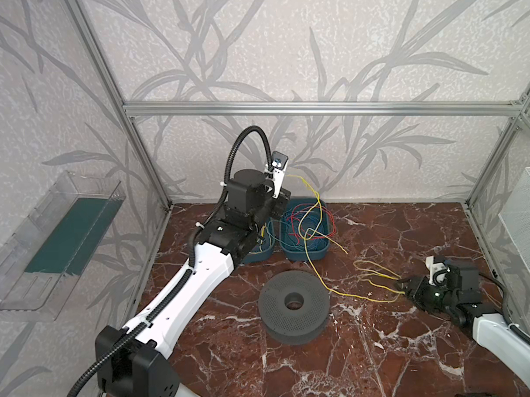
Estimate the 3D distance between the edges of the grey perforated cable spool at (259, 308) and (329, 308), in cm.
19.1
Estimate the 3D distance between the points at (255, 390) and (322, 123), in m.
0.804
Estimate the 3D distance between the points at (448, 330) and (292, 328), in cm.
45.0
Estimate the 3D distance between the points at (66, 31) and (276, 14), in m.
0.503
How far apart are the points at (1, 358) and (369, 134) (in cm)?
106.7
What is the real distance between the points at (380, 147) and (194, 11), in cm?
66.8
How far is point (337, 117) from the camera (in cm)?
102.0
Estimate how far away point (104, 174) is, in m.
0.914
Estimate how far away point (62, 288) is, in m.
0.616
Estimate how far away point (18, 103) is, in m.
0.640
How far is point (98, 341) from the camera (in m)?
0.424
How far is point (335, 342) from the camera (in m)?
0.891
